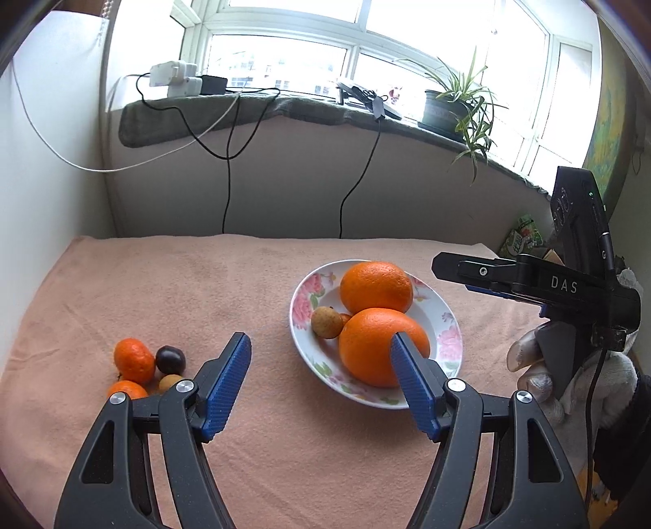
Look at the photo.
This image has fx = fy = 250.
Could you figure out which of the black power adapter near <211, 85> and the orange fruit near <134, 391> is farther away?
The black power adapter.
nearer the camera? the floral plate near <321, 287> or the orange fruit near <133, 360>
The orange fruit.
